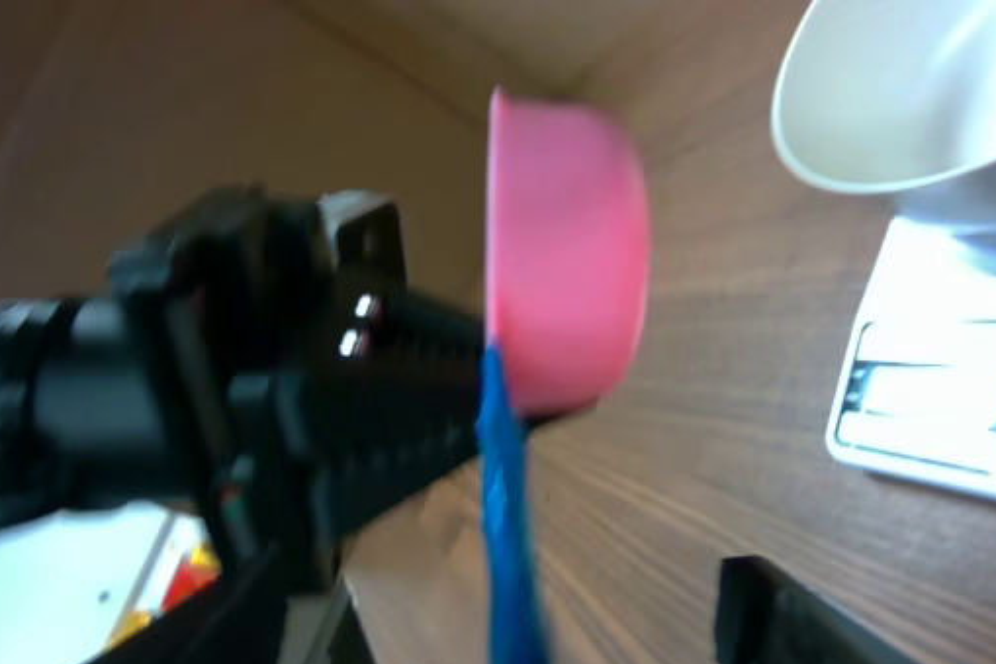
finger-to-pink scoop gap - 6.9 cm
finger-to-small white digital scale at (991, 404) gap - 21.0 cm
